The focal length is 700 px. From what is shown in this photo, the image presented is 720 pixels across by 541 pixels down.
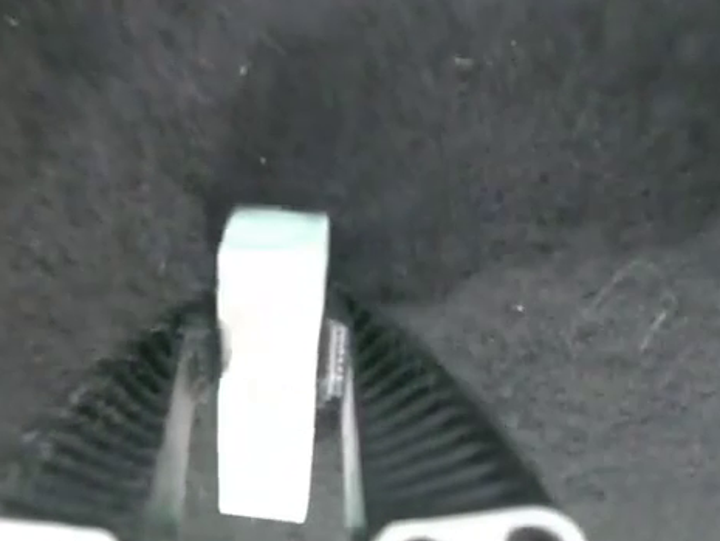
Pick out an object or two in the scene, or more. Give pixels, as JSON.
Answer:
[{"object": "pale eraser", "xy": [271, 278]}]

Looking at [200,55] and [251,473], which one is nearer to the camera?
[200,55]

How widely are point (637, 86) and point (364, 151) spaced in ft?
0.136

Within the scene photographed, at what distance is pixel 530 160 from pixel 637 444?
0.231 feet

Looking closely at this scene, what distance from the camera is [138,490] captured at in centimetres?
8.9

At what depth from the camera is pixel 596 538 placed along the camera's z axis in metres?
0.169

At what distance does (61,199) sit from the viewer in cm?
11.4

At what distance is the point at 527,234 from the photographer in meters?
0.122

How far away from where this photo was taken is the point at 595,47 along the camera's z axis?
104 mm

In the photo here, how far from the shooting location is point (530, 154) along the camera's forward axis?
0.113 meters

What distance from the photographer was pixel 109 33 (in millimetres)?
99

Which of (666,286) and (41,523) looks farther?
(666,286)

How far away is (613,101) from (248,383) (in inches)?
2.95

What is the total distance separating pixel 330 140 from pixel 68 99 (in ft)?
0.135

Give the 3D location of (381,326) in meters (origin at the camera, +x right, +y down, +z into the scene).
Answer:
(0.004, 0.009, 0.120)

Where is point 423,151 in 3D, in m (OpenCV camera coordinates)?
(0.010, -0.019, 0.112)

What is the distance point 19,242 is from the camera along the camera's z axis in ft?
0.391
